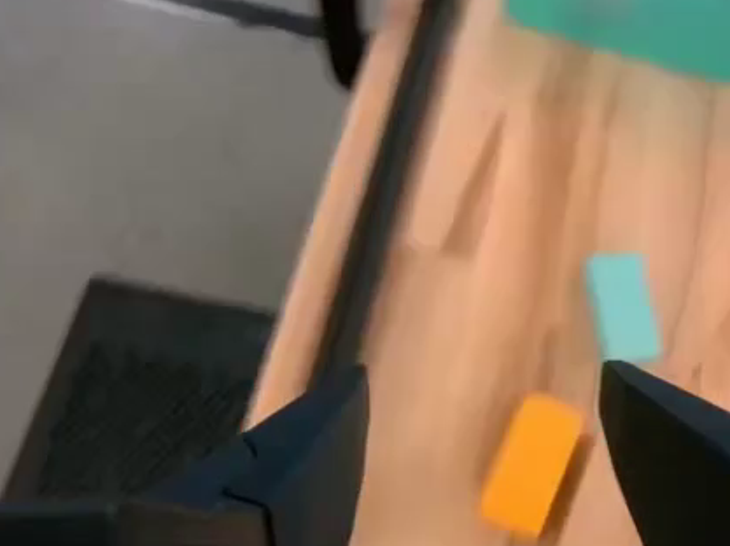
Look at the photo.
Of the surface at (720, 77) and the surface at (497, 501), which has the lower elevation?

It's the surface at (720, 77).

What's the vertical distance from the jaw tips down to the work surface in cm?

The tips are 19.3 cm up.

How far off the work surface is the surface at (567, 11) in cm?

Its height is 2.7 cm.

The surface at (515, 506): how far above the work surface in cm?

Its height is 3.2 cm.

